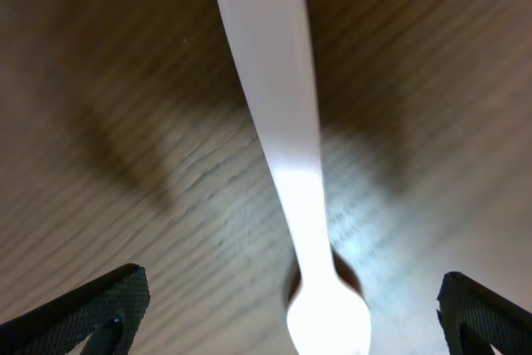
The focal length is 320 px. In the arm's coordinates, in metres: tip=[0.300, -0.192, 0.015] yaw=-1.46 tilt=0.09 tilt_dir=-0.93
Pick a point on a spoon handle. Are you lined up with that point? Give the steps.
Spoon handle: pixel (266, 24)
Where the gripper would land: (285, 244)
Gap right in the picture ≈ -0.005 m
Gap up in the picture ≈ 0.074 m
Picture right, in the arm's axes = (cos(yaw), sin(yaw)) = (cos(-1.46), sin(-1.46)) = (0.111, -0.994)
Picture up, in the arm's axes = (-sin(yaw), cos(yaw)) = (0.994, 0.111)
Move = gap right * picture right + gap up * picture up = -0.005 * (0.111, -0.994) + 0.074 * (0.994, 0.111) = (0.073, 0.013) m
Target = tip + move = (0.300, -0.192) + (0.073, 0.013) = (0.373, -0.179) m
Distance to move = sqrt(0.073^2 + 0.013^2) = 0.074 m
Lined up (within 0.02 m)? 0.074 >= 0.02, so no
